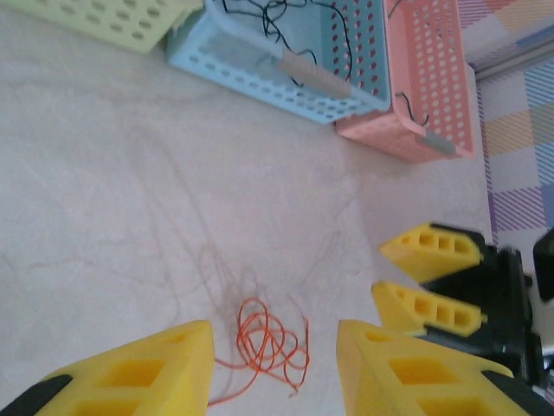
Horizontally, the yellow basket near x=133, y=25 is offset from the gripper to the left.
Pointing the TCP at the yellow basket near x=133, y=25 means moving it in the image up.
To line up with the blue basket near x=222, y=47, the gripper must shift left.
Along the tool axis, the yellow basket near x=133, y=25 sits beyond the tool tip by 7.6 in.
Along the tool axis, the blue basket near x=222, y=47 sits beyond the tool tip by 8.2 in.
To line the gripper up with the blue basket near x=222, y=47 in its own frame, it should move 1.5 in to the left and 2.8 in up.
